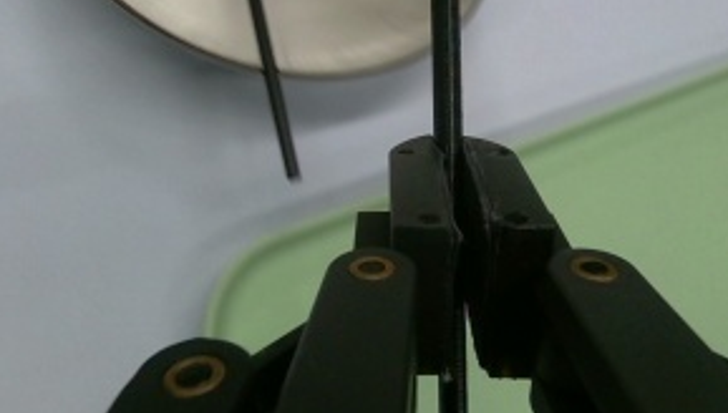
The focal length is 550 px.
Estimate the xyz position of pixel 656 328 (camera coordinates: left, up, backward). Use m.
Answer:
(-0.034, -0.014, -0.062)

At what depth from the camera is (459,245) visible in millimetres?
92

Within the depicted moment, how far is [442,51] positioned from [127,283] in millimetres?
135

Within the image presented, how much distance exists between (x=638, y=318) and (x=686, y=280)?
228 millimetres

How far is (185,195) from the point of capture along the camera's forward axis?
19.5 centimetres

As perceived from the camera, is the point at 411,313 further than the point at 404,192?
No

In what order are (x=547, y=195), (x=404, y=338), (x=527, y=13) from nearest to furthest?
1. (x=404, y=338)
2. (x=547, y=195)
3. (x=527, y=13)

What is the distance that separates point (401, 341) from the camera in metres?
0.061

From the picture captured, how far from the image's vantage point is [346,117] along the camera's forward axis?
222 millimetres

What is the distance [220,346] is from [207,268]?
0.133 m

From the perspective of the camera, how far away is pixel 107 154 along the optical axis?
0.624ft

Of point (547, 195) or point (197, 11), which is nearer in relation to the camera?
point (197, 11)

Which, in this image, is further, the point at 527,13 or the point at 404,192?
the point at 527,13

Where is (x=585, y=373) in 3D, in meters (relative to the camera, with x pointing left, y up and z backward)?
(-0.026, -0.019, -0.062)

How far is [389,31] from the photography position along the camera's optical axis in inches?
8.72

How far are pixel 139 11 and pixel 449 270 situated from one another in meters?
0.146

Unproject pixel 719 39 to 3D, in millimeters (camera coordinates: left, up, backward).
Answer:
(-215, 101, -312)

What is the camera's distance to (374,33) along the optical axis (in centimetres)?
22.1

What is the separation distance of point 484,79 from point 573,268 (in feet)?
0.622

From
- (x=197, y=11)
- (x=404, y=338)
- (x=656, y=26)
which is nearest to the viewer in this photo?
(x=404, y=338)

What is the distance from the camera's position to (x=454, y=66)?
10.0 cm

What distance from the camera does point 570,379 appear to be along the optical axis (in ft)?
0.234

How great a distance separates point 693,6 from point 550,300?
1.066ft
